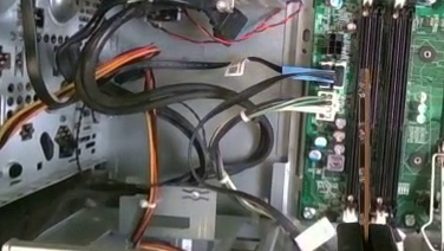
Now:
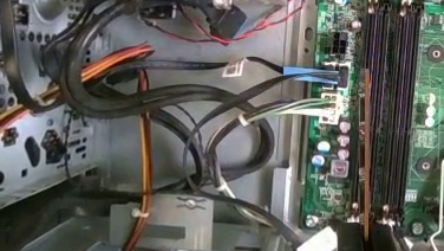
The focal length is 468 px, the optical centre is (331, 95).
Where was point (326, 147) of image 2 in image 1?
[323, 142]
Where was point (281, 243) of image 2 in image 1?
[280, 233]
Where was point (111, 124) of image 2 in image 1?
[119, 121]
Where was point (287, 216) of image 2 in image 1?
[286, 207]
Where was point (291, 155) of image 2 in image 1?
[289, 151]
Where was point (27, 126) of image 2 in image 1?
[42, 122]
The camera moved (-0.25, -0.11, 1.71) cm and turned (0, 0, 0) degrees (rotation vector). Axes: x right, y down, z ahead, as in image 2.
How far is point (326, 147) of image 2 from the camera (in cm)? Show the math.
In image 1: (323, 142)
Lens distortion: small
With the camera's turn undone = (323, 142) rotated by (0, 0, 0) degrees = (323, 142)
Shift in y = 142 - 147 = -5 px, too small to triangulate
Depth by eye ~ 30.3 cm
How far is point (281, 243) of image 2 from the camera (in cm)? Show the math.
In image 1: (280, 233)
Lens distortion: small
With the camera's turn undone = (280, 233) rotated by (0, 0, 0) degrees = (280, 233)
Shift in y = 233 - 243 = -10 px
Pixels from centre = 233 - 95 = 138 px
Depth = (focal length * move down - pixels from centre * move ahead) / shift = (468 * (-0.11) - 138 * 1.71) / (-10) = (-51.48 - 235.98) / (-10) = -287.46 / (-10) = 28.7 cm
